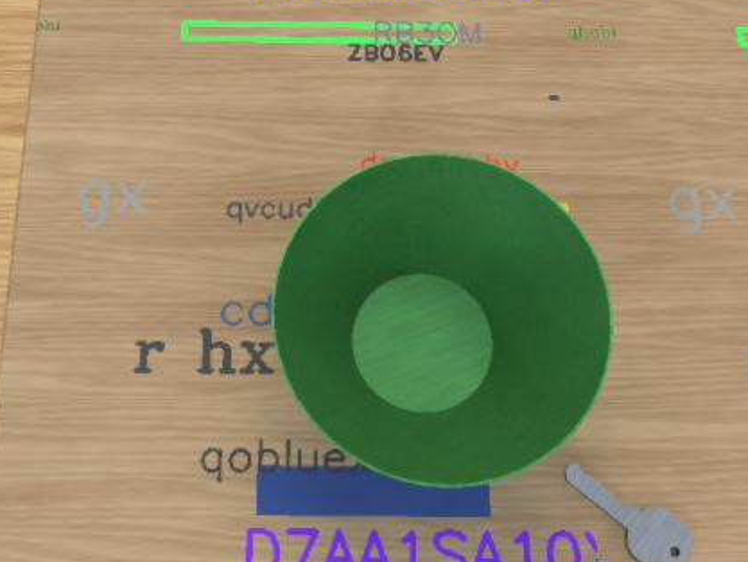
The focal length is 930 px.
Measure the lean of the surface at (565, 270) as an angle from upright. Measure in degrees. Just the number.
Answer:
28
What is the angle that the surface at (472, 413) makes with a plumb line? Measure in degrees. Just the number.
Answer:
31
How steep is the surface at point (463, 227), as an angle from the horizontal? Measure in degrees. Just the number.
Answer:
60
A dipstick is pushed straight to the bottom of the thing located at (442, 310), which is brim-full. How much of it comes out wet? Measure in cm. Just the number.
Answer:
5.6
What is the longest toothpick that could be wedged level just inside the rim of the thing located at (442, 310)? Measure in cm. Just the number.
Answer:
12.3
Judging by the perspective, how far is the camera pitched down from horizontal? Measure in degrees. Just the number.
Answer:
74
